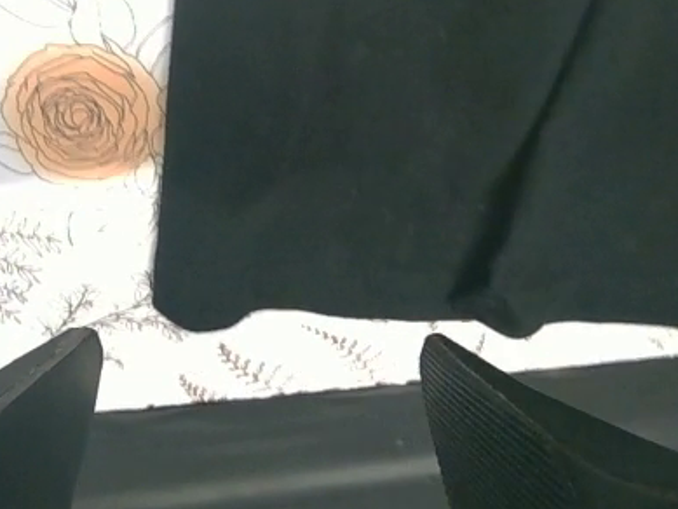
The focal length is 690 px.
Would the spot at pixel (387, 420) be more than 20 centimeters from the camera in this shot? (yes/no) yes
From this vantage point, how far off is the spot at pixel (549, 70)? 18.8 centimeters
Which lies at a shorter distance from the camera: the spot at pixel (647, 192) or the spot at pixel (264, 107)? the spot at pixel (264, 107)
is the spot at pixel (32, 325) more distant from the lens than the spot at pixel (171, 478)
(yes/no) no
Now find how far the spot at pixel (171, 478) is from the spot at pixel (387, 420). 8.9 centimeters
